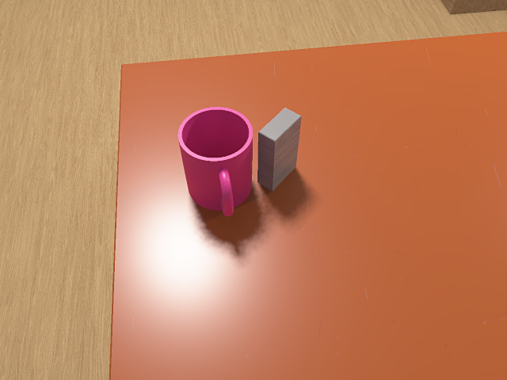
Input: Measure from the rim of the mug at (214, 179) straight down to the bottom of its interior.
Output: ~3.1 in
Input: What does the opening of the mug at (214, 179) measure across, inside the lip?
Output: ~2.6 in
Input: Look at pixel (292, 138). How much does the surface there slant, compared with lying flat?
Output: ~90°
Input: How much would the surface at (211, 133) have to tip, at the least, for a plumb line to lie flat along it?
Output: ~1°
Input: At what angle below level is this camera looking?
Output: ~53°
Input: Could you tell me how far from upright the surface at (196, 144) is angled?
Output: ~1°
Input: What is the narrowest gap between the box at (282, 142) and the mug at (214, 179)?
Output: ~0.2 in
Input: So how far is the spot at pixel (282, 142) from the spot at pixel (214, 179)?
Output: ~3.1 in
